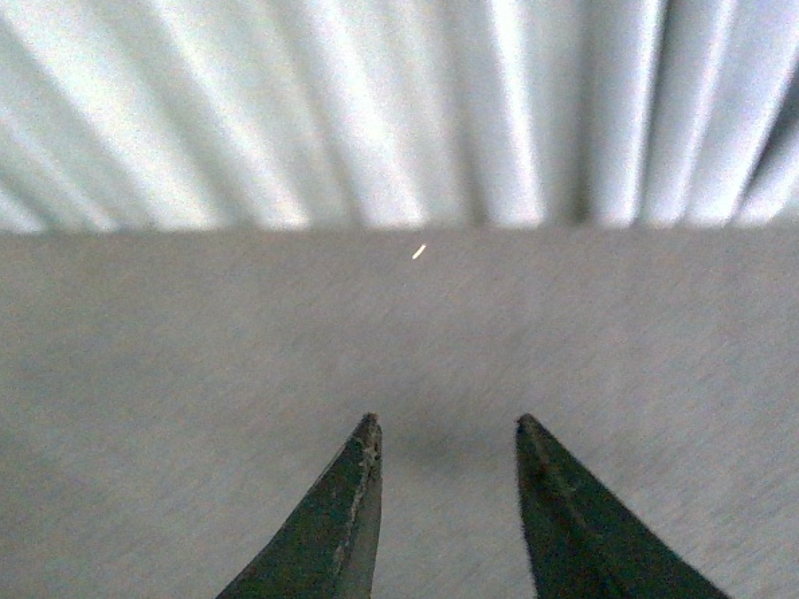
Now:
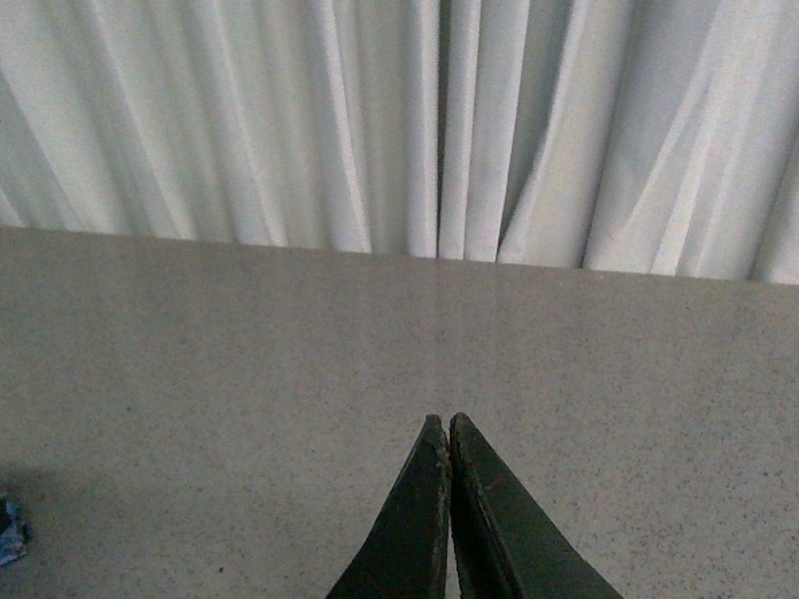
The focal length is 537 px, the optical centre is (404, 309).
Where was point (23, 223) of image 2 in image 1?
[110, 222]
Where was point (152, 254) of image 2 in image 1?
[263, 254]
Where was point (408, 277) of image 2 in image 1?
[610, 261]
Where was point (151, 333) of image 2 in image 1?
[297, 394]
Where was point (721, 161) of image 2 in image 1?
out of view
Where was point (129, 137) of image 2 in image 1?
[207, 114]
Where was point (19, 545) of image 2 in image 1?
out of view
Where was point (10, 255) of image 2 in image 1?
[107, 274]
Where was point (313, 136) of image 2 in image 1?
[455, 75]
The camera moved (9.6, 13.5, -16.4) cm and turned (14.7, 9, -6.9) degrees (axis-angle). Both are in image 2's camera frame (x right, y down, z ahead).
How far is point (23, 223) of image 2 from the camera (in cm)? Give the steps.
In image 1: (110, 222)
Lens distortion: small
With the camera's turn undone = (110, 222) rotated by (-14.7, -9, 6.9) degrees = (2, 316)
Disparity in y = 316 − 223 = 93 px
Pixels from centre = 316 − 309 = 7 px
Depth = (focal length × move down − pixels from centre × move ahead) / disparity = (537 × 13.5 − 7 × (-16.4)) / 93 = (7249.5 − (-114.8)) / 93 = 7364.3 / 93 = 79.2 cm
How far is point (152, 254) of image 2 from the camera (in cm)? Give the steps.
In image 1: (263, 254)
Lens distortion: small
With the camera's turn undone = (263, 254) rotated by (-14.7, -9, 6.9) degrees = (167, 370)
Disparity in y = 370 − 254 = 116 px
Pixels from centre = 370 − 309 = 61 px
Depth = (focal length × move down − pixels from centre × move ahead) / disparity = (537 × 13.5 − 61 × (-16.4)) / 116 = (7249.5 − (-1000.4)) / 116 = 8249.9 / 116 = 71.1 cm
